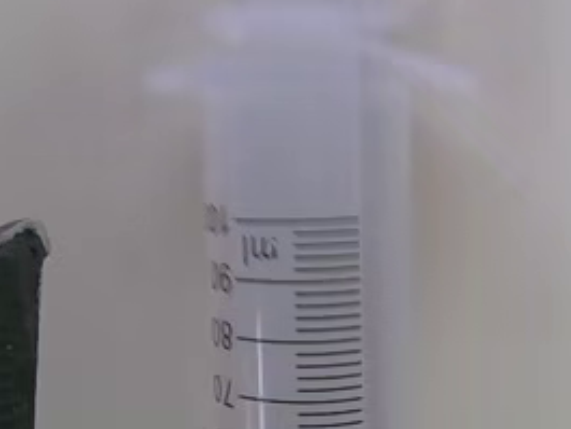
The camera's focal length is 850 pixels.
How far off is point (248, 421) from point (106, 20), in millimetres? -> Approximately 80 mm.
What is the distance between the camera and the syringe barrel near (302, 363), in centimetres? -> 13.6 cm.
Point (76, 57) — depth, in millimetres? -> 163 mm or so.
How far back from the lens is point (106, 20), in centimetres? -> The camera is 16.1 cm from point (106, 20).
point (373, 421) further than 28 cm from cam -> no
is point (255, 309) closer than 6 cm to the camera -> no
